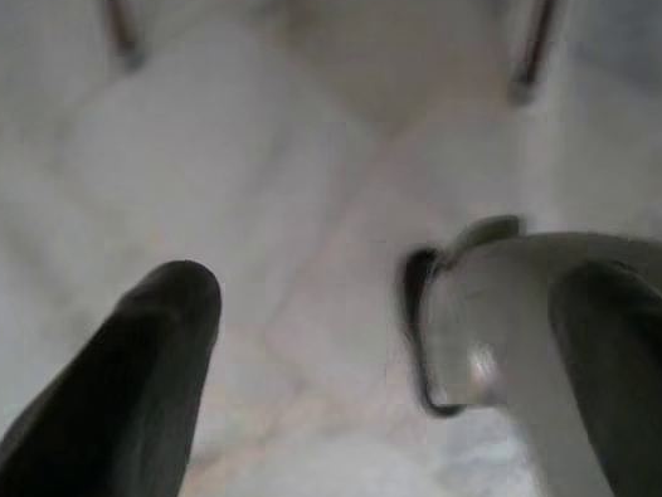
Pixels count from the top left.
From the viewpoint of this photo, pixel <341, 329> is 59 cm away.
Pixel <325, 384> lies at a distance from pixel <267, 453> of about 11 cm.
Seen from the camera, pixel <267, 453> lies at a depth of 60 cm.
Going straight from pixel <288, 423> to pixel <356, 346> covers 12 cm.
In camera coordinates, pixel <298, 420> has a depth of 60 cm.
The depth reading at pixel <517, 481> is 58 cm.
